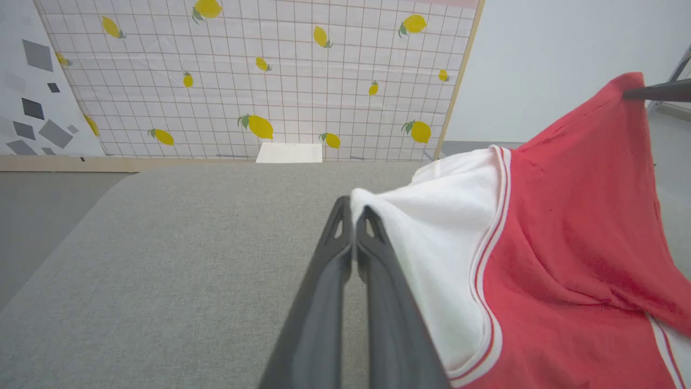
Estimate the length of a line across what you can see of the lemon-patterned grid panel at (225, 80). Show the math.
Real span ≈ 126.5 cm
Edges: (67, 80), (456, 80)
Span in the image = 456 - 67 = 389 px
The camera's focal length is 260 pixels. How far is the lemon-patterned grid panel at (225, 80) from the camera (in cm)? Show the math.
Distance = focal length × real span / span in the image = 260 × 126.5 / 389 = 84.6 cm
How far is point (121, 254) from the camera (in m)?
0.303
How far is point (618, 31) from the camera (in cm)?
101.7
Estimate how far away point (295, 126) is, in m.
0.953
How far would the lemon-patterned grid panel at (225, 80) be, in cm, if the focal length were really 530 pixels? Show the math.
Distance = focal length × real span / span in the image = 530 × 126.5 / 389 = 172.4 cm
